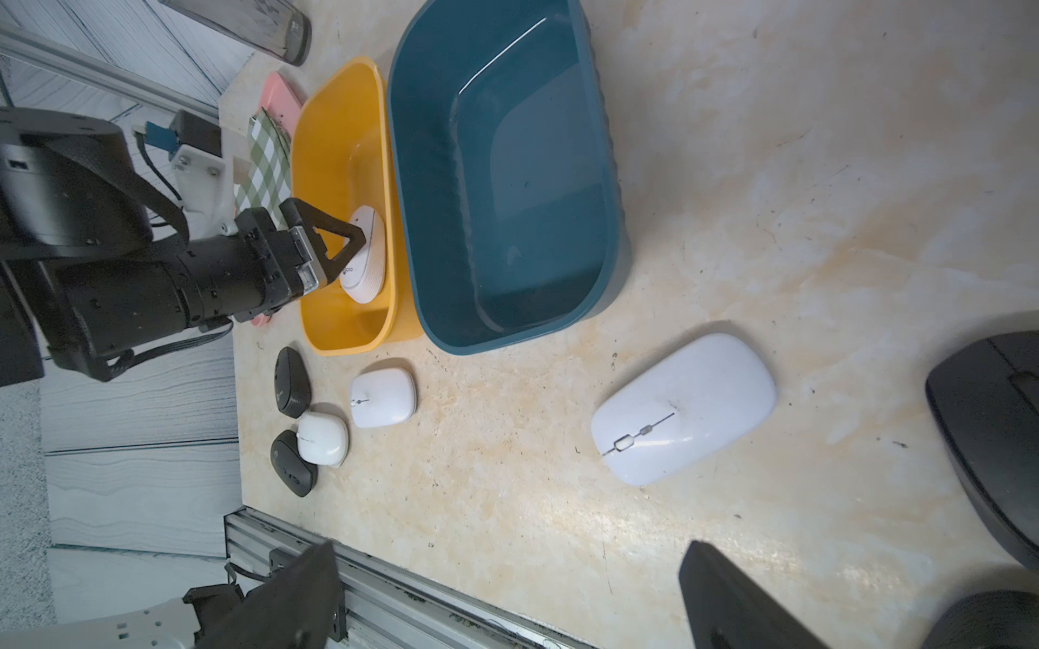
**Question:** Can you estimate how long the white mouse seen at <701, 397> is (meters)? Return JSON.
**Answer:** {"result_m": 0.108}

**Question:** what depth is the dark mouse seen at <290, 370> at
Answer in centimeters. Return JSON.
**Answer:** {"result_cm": 48.8}

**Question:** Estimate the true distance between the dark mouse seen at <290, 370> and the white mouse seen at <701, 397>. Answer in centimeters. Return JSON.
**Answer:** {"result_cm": 49.2}

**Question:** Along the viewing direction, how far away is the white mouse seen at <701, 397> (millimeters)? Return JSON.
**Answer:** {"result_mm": 211}

